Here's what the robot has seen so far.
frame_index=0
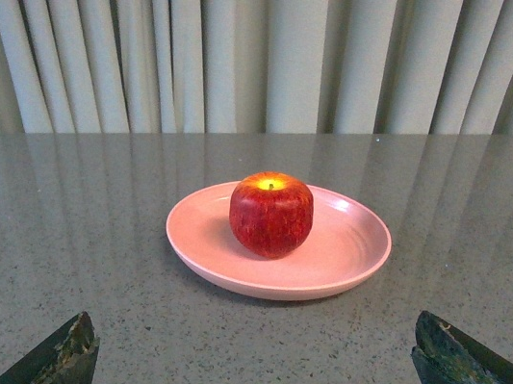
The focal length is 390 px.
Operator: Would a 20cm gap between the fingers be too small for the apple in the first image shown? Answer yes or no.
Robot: No
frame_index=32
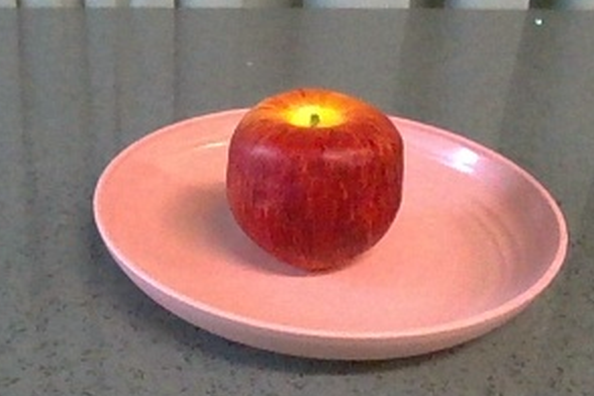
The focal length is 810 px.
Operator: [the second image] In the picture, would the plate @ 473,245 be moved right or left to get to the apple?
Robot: Left
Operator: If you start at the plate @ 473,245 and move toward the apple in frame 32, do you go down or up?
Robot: Up
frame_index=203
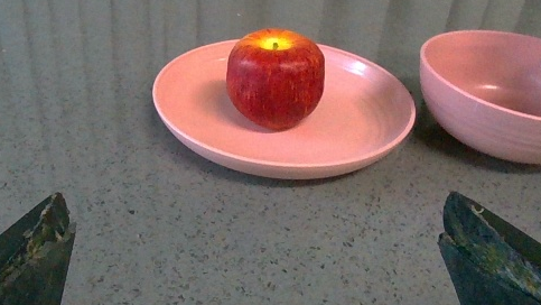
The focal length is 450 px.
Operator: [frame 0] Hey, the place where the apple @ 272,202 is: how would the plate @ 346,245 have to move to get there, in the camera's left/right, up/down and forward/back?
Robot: Left: 7.6cm, up: 3.5cm, back: 5.2cm
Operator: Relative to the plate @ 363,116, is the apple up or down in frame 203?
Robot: Up
